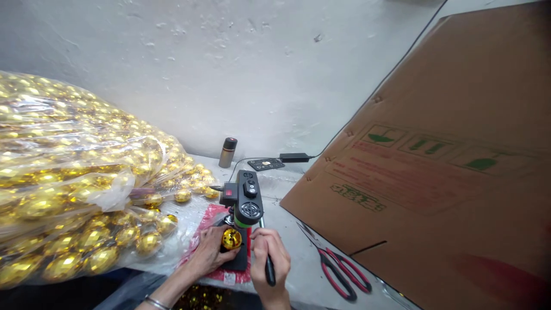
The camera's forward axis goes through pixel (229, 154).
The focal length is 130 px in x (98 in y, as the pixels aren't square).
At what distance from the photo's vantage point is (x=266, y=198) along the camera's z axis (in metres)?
0.556

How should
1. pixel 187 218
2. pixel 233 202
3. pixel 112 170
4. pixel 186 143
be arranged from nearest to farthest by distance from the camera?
pixel 233 202 < pixel 112 170 < pixel 187 218 < pixel 186 143

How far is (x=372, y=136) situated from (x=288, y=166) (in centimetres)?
47.3

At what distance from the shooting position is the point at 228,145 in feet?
2.068

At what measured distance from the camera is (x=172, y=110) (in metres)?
0.693

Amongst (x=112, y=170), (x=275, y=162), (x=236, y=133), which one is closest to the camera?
(x=112, y=170)

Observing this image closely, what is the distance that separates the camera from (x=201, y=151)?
33.83 inches

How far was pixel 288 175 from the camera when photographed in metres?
0.538

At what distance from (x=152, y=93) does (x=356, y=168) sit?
2.861 ft

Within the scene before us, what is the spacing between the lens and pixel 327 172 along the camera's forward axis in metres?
0.377

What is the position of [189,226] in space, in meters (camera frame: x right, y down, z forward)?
(-0.117, 0.279, 0.395)

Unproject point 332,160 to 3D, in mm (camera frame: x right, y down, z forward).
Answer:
(277, 19, 362)

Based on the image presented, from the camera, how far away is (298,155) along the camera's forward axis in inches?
24.93

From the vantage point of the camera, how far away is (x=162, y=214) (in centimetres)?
42.2

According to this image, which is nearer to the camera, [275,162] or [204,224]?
[204,224]

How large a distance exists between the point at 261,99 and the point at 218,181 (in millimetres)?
515

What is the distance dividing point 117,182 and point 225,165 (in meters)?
0.479

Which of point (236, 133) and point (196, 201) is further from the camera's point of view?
point (236, 133)

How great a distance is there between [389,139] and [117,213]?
68.5 cm

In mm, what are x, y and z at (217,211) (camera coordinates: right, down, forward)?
(-41, 247, 446)

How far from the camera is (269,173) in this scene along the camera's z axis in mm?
521

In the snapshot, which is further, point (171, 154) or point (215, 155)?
point (215, 155)

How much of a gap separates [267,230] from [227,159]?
1.580 ft
